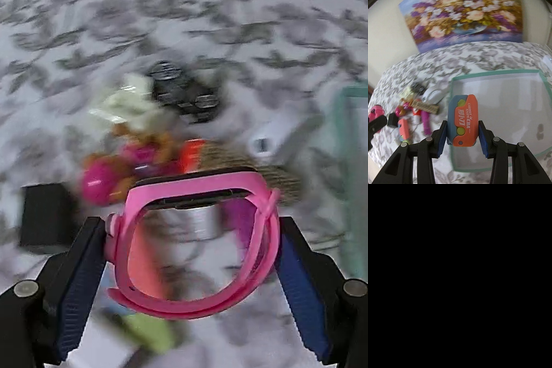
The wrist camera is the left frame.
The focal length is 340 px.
The nearer to the camera, of the pink toy at pixel x=106, y=177 and the black toy car at pixel x=183, y=90, is the pink toy.
In real life, the black toy car at pixel x=183, y=90 is about 0.073 metres long.
The true width of the black toy car at pixel x=183, y=90 is 0.038 metres.
